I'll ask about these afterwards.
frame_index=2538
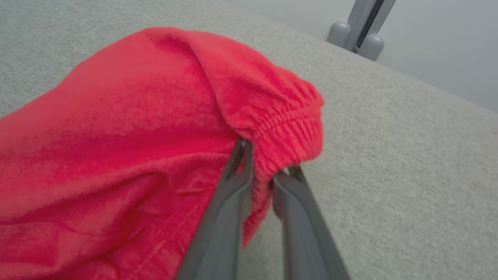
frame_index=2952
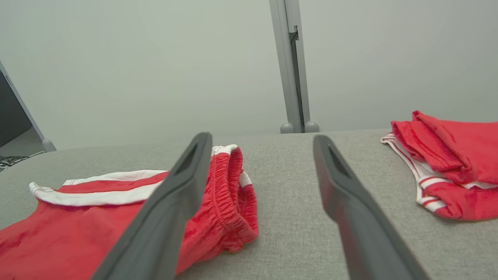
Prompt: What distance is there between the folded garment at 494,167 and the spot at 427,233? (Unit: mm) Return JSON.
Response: {"value_mm": 95}

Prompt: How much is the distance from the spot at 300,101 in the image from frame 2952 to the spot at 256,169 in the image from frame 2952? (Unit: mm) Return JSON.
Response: {"value_mm": 406}

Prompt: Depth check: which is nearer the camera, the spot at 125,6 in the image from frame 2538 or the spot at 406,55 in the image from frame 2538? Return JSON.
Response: {"value": "spot at 125,6 in the image from frame 2538"}

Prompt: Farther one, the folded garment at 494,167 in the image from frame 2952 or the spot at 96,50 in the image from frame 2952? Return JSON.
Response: {"value": "spot at 96,50 in the image from frame 2952"}

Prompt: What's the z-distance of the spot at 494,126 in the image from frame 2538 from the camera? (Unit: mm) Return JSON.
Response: {"value_mm": 212}

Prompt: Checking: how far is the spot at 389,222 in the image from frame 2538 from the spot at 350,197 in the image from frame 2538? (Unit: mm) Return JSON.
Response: {"value_mm": 26}

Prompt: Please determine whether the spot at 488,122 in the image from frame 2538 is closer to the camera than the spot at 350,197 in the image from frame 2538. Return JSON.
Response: {"value": false}

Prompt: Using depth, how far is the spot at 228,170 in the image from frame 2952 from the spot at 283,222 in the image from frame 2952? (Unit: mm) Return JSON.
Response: {"value_mm": 76}

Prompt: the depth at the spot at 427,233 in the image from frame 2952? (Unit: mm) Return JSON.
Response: {"value_mm": 212}

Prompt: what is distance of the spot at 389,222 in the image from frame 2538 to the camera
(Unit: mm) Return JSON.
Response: {"value_mm": 144}

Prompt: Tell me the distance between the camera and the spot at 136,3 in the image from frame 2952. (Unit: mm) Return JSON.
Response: {"value_mm": 664}

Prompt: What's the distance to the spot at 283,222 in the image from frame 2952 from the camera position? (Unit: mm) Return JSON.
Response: {"value_mm": 256}

